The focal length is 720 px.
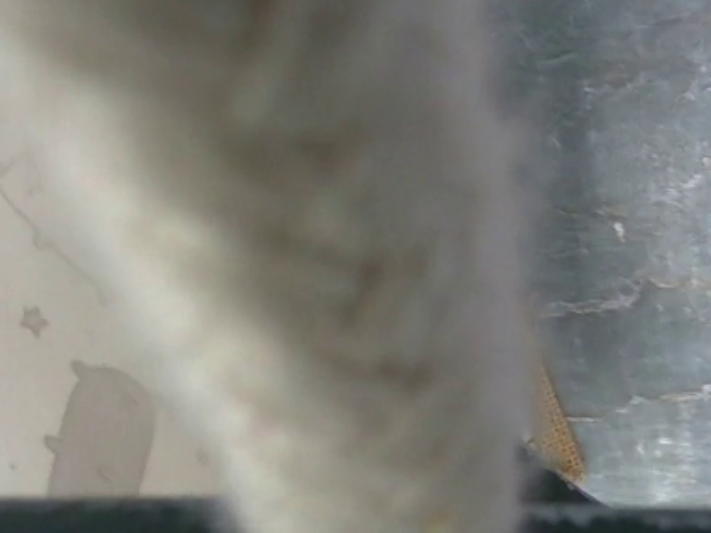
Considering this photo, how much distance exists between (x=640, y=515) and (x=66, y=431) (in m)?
0.323

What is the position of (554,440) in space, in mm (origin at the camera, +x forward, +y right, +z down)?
(247, 71, 62)

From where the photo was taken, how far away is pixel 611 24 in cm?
21.1

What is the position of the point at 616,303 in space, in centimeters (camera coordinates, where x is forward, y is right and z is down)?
(22.9, 8.7, 1.2)

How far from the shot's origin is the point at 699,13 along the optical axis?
202 millimetres

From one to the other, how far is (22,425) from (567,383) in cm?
23.5

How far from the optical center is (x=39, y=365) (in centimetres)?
31.6

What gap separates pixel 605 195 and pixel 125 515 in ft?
0.694

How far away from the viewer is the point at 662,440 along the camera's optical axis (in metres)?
0.234

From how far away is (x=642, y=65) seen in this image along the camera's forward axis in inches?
8.29

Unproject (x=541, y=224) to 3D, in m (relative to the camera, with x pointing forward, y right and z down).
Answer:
(0.231, 0.061, -0.014)

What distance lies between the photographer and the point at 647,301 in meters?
0.226

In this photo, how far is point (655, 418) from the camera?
23.4 cm

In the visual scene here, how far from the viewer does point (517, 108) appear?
0.739 feet

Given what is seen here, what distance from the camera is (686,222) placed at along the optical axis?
0.217 m
